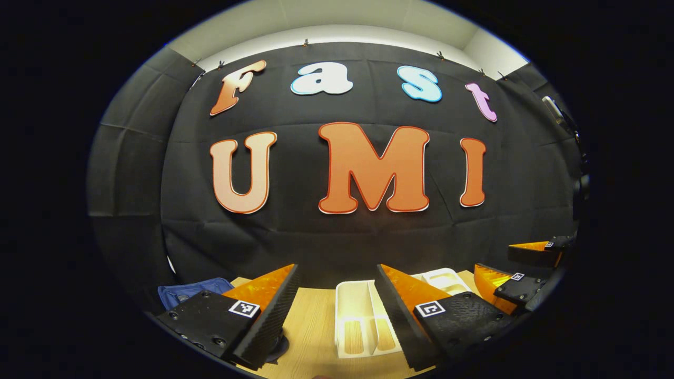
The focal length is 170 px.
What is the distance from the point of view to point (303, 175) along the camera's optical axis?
1.728 ft

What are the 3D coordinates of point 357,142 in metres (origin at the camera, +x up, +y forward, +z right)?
(0.183, 0.503, 0.066)

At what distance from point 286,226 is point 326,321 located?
407 millimetres

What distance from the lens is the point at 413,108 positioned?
0.485 meters

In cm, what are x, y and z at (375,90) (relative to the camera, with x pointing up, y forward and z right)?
(41.8, 48.3, 14.0)

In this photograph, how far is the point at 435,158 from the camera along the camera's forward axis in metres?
0.506

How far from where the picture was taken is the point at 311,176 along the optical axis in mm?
526

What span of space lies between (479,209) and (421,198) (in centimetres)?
33.5

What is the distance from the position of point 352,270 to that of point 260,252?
1.234ft

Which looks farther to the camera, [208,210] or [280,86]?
[208,210]

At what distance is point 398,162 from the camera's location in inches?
20.03

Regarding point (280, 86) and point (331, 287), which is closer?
point (280, 86)

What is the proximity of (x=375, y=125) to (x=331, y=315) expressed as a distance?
0.749 m

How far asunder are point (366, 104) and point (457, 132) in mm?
374

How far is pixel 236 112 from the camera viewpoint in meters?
0.509

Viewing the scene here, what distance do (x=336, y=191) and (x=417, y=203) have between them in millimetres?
282

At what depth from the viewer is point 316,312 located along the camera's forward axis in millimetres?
452

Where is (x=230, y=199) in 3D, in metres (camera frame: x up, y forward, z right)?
(-0.022, 0.552, -0.404)

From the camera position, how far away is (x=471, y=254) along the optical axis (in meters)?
0.572

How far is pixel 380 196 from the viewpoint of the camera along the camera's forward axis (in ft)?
1.728

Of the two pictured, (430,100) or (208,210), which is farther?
(208,210)
